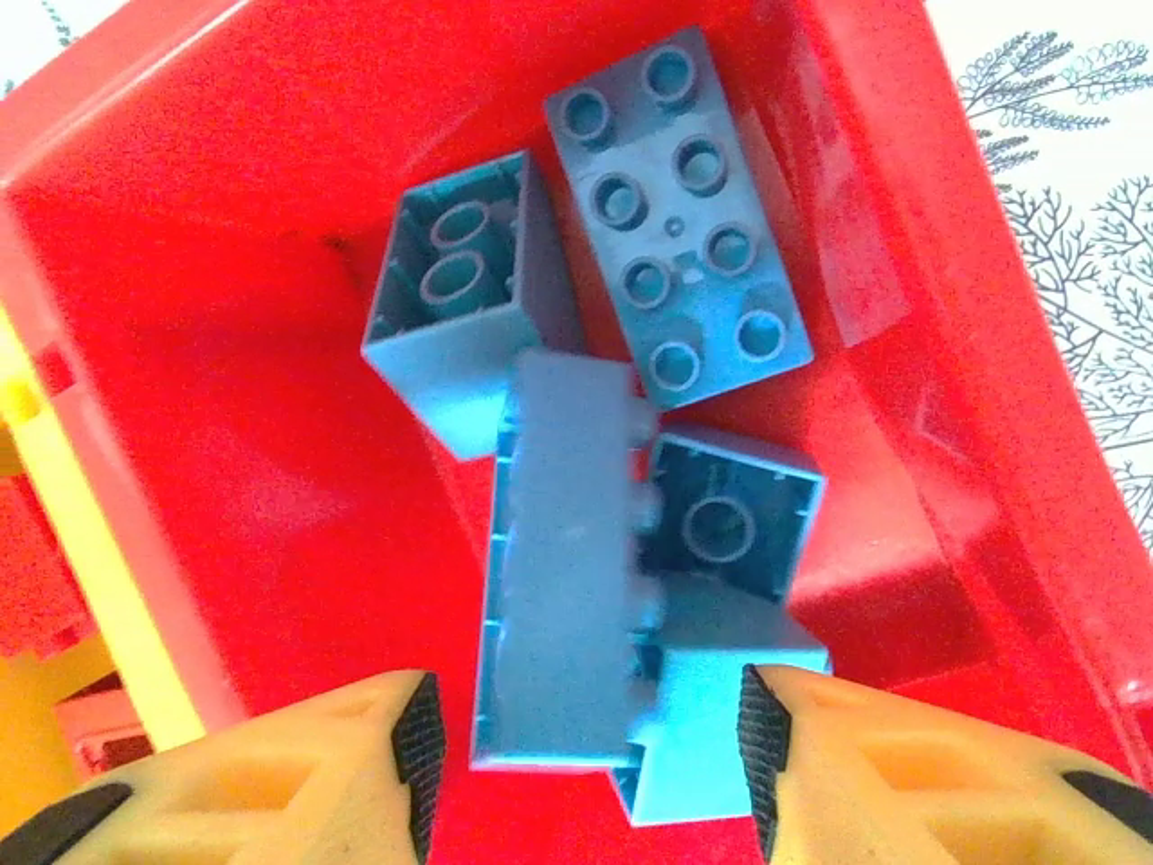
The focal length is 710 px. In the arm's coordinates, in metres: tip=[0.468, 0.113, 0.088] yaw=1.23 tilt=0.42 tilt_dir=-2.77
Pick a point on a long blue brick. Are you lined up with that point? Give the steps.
Long blue brick: at (568, 577)
Spot straight below the gripper: (590, 700)
Gap right in the picture ≈ -0.004 m
Gap up in the picture ≈ 0.015 m
Picture right, in the arm's axes = (cos(yaw), sin(yaw)) = (cos(1.23), sin(1.23)) = (0.334, 0.942)
Picture up, in the arm's axes = (-sin(yaw), cos(yaw)) = (-0.942, 0.334)
Move = gap right · picture right + gap up · picture up = -0.004 · (0.334, 0.942) + 0.015 · (-0.942, 0.334) = (-0.015, 0.001) m
Goal = tip + move = (0.468, 0.113) + (-0.015, 0.001) = (0.453, 0.114) m
Distance to move = √((-0.015)² + 0.001²) = 0.015 m
Lined up (within 0.02 m)? 0.015 < 0.02, so yes
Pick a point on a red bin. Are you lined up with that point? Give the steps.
Red bin: at (217, 363)
Spot straight below the gripper: (590, 700)
Gap right in the picture ≈ -0.069 m
Gap up in the picture ≈ 0.045 m
Picture right, in the arm's axes = (cos(yaw), sin(yaw)) = (cos(1.23), sin(1.23)) = (0.334, 0.942)
Picture up, in the arm's axes = (-sin(yaw), cos(yaw)) = (-0.942, 0.334)
Move = gap right · picture right + gap up · picture up = -0.069 · (0.334, 0.942) + 0.045 · (-0.942, 0.334) = (-0.065, -0.050) m
Goal = tip + move = (0.468, 0.113) + (-0.065, -0.050) = (0.403, 0.063) m
Distance to move = √((-0.065)² + (-0.050)²) = 0.082 m
Lined up (within 0.02 m)? 0.082 ≥ 0.02, so no
